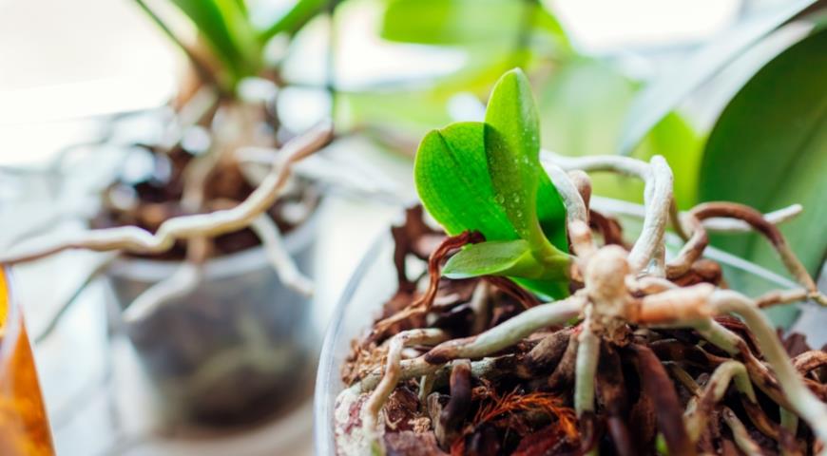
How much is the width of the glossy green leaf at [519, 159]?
1.6 cm or so.

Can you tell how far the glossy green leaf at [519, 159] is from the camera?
Around 35.2 cm.

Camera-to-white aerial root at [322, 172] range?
Approximately 56.4 cm.

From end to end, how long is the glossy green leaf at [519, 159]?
5.9 cm.

